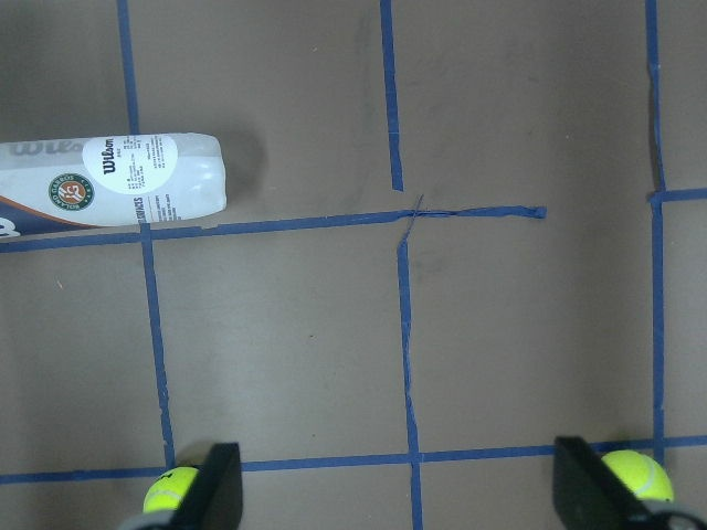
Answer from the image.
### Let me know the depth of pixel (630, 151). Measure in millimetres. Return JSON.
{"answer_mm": 471}

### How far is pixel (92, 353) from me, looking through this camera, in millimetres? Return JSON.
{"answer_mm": 506}

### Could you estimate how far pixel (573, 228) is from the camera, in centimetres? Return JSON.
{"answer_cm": 48.0}

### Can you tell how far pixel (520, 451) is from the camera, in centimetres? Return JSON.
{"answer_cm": 50.3}

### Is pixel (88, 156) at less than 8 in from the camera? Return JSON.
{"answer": false}

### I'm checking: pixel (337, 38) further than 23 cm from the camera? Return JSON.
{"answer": true}

